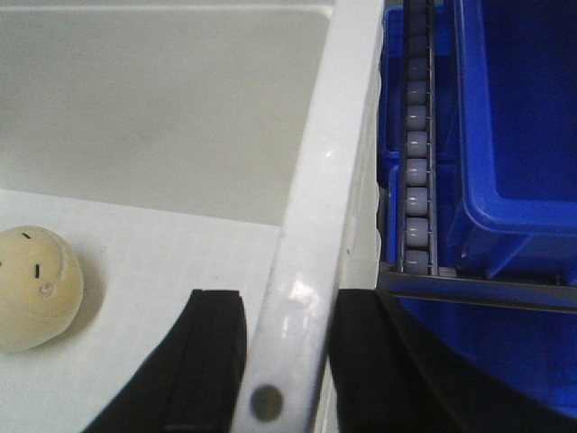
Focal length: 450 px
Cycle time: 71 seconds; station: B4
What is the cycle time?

71 seconds

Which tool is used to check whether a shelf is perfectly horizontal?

A spirit level

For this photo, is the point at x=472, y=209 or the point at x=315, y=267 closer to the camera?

The point at x=315, y=267

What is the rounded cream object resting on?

It is resting on the flat bottom of a pale, off-white container.

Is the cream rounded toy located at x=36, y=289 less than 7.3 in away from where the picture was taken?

Nope

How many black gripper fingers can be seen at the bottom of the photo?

Two

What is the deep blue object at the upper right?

A blue bin

